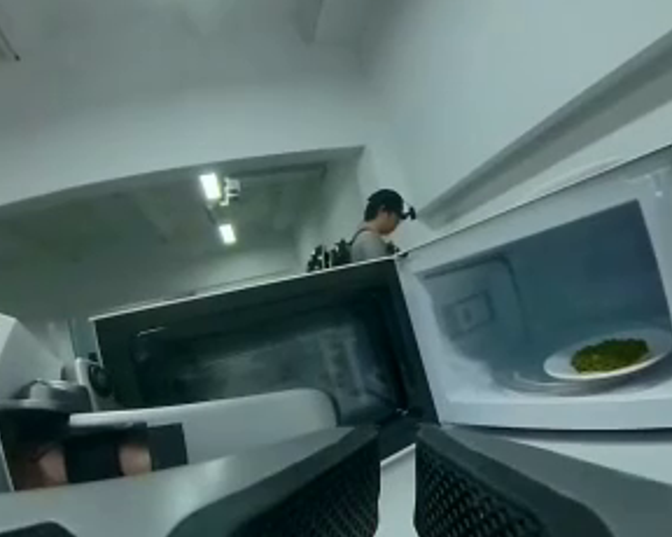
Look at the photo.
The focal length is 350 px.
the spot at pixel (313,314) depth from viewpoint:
40.3 cm
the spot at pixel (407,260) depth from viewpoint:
45.0 cm
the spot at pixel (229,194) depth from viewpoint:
409.7 cm
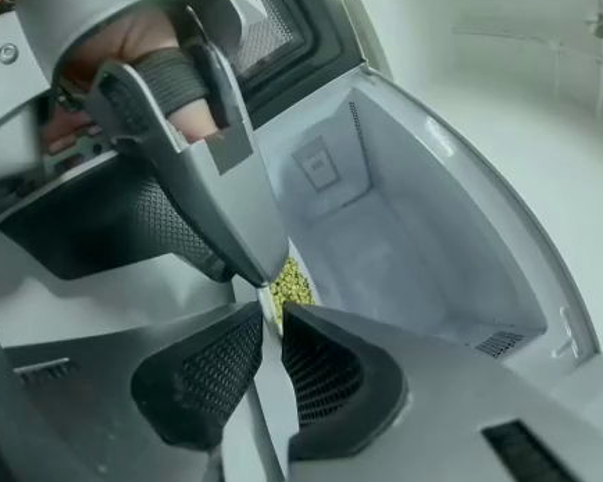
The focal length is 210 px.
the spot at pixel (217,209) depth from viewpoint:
8.6 cm
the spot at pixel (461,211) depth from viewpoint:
15.1 cm
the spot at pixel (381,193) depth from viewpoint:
41.0 cm
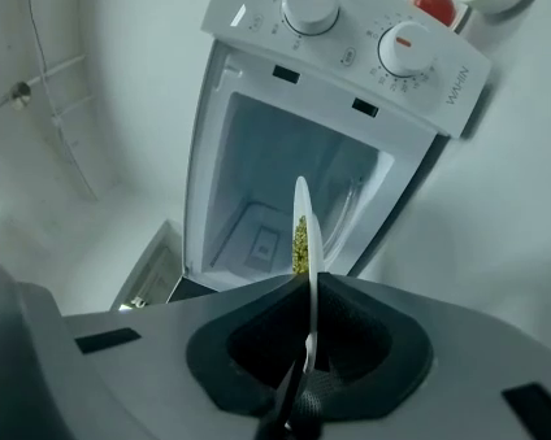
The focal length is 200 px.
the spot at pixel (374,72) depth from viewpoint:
10.5 cm
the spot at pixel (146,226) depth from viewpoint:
226.6 cm
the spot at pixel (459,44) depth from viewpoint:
7.0 cm
